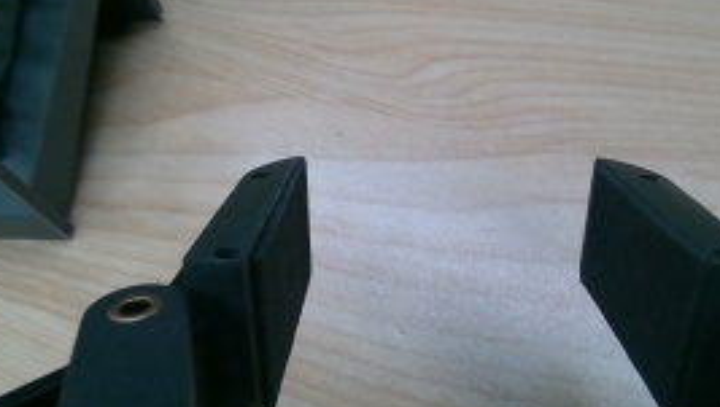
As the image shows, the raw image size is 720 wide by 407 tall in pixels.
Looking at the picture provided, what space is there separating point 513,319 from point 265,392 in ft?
0.240

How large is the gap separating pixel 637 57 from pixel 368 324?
11.0cm

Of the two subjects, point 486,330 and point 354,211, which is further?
point 354,211

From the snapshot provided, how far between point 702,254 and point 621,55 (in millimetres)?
116

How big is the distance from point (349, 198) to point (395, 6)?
0.076m

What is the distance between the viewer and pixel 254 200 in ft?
0.292

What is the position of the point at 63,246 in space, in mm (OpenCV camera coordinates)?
(-84, 12, 172)

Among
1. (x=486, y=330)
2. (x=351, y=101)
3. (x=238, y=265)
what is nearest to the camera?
(x=238, y=265)

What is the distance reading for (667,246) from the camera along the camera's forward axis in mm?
76

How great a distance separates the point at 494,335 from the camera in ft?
0.437

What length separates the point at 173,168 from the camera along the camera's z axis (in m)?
0.179

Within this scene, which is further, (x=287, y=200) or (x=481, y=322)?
(x=481, y=322)

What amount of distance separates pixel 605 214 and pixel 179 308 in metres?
0.066

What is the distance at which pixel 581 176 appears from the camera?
0.149m

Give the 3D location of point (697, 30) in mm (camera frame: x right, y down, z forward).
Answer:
(101, -52, 166)

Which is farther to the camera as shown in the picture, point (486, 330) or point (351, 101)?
point (351, 101)

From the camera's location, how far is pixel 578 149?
154 millimetres

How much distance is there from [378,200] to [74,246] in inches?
3.44

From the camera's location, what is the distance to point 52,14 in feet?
0.572

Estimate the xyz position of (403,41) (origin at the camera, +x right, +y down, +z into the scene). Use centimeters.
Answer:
(1.4, -5.2, 18.7)

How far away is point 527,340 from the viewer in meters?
0.131

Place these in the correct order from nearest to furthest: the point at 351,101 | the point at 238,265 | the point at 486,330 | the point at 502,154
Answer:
the point at 238,265, the point at 486,330, the point at 502,154, the point at 351,101

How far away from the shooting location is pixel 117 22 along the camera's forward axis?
0.725 ft
